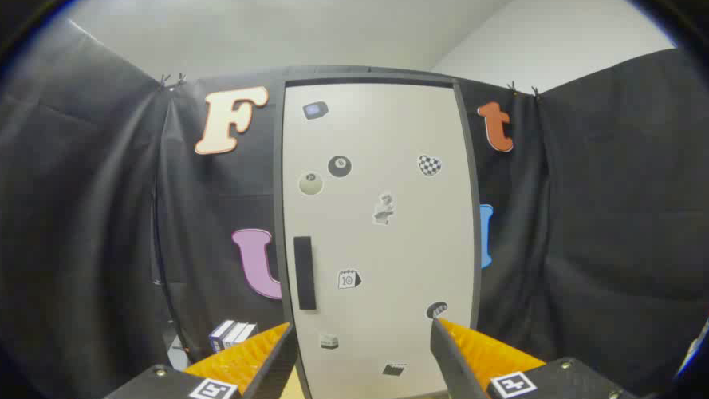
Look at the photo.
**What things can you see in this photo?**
There is a light panel with a handle and stickers, colourful letters on dark sheeting, some small boxes at the lower left, and the gripper's two fingers.

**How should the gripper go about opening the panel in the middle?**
Take hold of the dark bar on its left side and pull gently, keeping the fingers clear of the frame.

**Please report the distance between the lens and the dark vertical handle near 304,273. Answer in inches.**
16.9 inches

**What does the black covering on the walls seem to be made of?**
It looks like thin fabric or plastic sheeting, with creases and folds.

